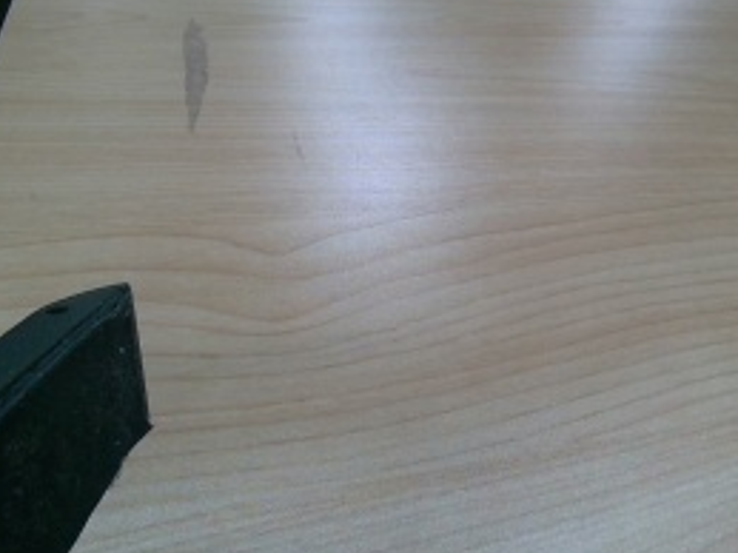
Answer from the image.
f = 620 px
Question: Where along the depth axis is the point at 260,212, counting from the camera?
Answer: 8.6in

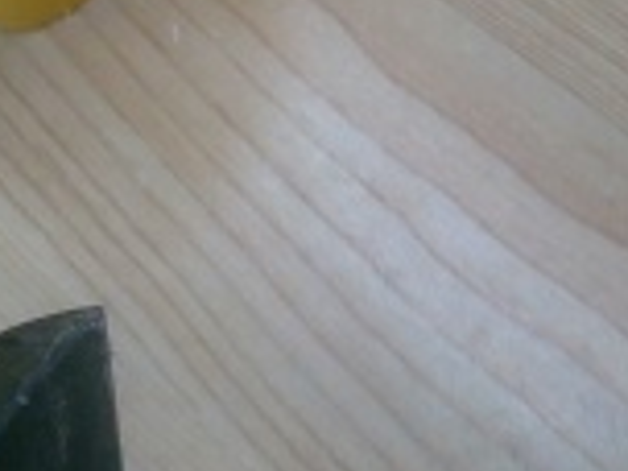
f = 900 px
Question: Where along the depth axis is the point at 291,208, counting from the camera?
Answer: 6.4in

